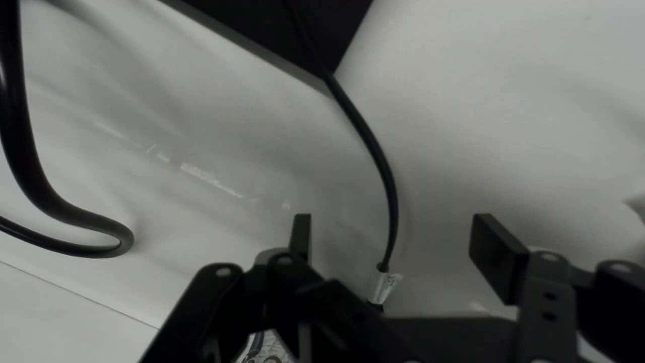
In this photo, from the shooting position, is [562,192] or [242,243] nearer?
[562,192]

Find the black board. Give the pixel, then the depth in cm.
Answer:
[272,25], 15.2 cm

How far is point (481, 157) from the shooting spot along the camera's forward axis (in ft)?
0.592

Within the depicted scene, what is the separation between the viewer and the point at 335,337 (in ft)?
0.274

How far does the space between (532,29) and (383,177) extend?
0.091 meters

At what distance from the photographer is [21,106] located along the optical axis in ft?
0.428

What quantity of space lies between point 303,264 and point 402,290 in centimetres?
15.2

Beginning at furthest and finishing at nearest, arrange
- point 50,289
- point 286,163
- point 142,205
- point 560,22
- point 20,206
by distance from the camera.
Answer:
point 50,289
point 20,206
point 142,205
point 286,163
point 560,22

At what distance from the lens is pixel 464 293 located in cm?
24.1

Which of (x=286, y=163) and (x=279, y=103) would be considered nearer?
(x=279, y=103)

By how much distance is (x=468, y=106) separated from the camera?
0.167m

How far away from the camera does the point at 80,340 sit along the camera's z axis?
15.15 inches

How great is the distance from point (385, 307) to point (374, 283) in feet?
0.095

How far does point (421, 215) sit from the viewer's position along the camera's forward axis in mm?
209

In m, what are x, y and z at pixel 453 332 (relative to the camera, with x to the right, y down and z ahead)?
(0.031, 0.036, 0.090)

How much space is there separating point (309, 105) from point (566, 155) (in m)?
0.123

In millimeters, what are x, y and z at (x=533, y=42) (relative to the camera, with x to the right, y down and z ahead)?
(83, -56, 147)

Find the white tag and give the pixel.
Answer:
(384, 287)

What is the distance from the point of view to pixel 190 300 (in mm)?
100

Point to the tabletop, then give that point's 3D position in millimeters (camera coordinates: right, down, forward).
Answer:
(504, 126), at (82, -26, 169)
